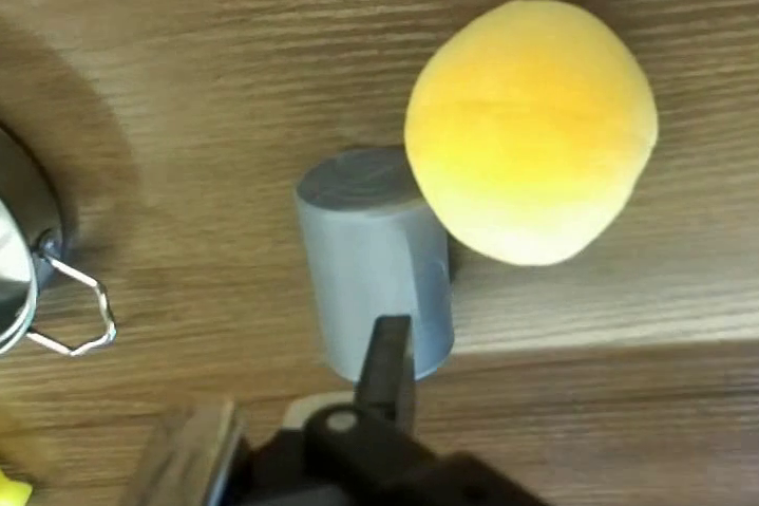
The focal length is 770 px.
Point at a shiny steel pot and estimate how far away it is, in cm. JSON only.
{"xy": [6, 165], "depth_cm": 23.4}
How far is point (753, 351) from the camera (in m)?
0.265
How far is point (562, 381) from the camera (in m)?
0.279
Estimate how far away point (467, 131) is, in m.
0.174
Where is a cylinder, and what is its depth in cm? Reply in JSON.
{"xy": [371, 280], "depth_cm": 21.8}
